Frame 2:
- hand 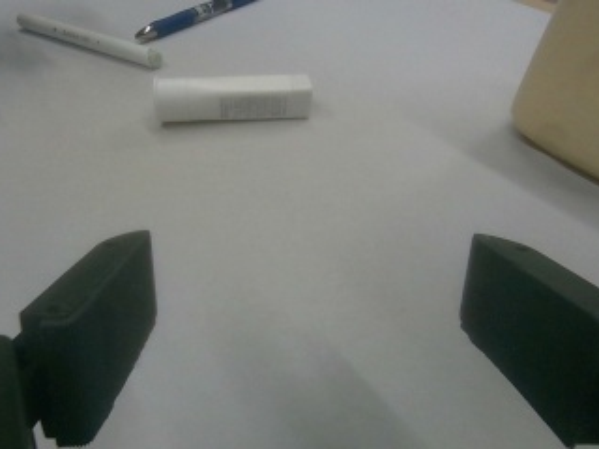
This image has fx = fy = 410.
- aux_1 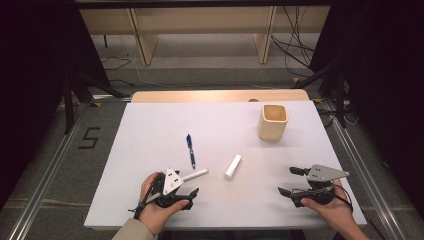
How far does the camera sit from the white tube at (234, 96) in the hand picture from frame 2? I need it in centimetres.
23
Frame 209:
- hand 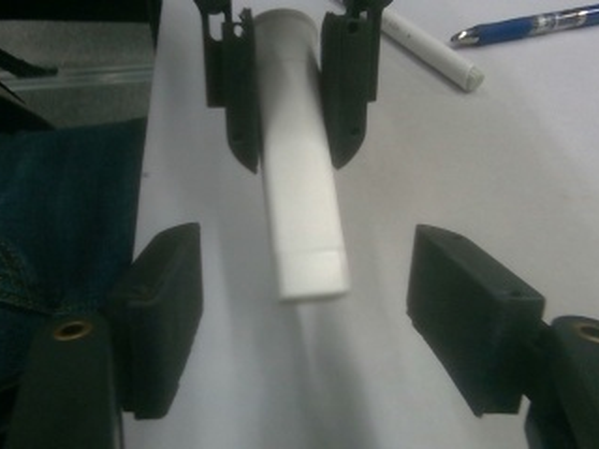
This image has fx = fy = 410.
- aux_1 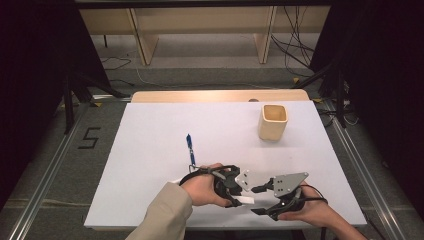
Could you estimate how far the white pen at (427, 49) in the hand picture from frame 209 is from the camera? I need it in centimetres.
24
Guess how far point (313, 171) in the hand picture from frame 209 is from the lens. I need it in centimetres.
11
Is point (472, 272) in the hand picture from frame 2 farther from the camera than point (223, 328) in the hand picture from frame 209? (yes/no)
no
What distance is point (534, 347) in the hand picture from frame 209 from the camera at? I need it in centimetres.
7
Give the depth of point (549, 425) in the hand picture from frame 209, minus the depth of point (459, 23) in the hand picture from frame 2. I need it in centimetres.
-29
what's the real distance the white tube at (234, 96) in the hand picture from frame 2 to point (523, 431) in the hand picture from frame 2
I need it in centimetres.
20
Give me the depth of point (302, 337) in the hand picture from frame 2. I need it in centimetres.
15
